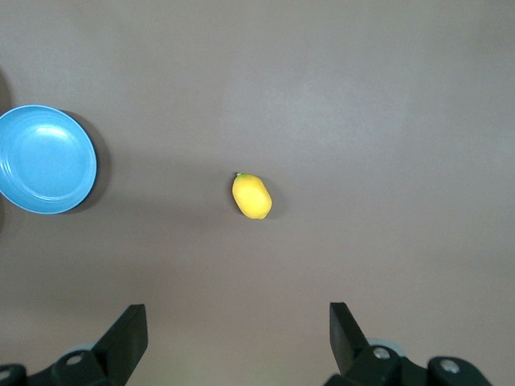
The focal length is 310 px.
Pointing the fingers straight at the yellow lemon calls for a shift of 3 millimeters right and 8 millimeters up.
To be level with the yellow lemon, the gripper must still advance 375 millimeters.
